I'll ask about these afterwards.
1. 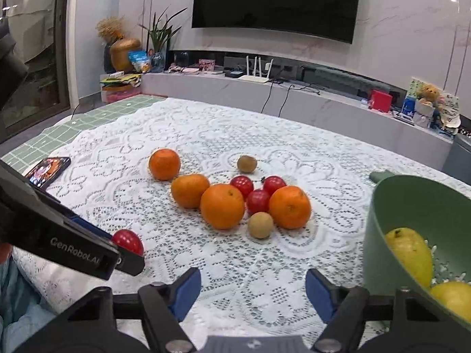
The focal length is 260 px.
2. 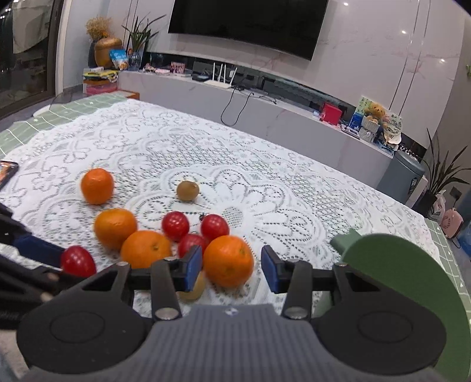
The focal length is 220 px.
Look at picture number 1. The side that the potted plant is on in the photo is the left.
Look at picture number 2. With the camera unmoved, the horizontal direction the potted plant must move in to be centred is right.
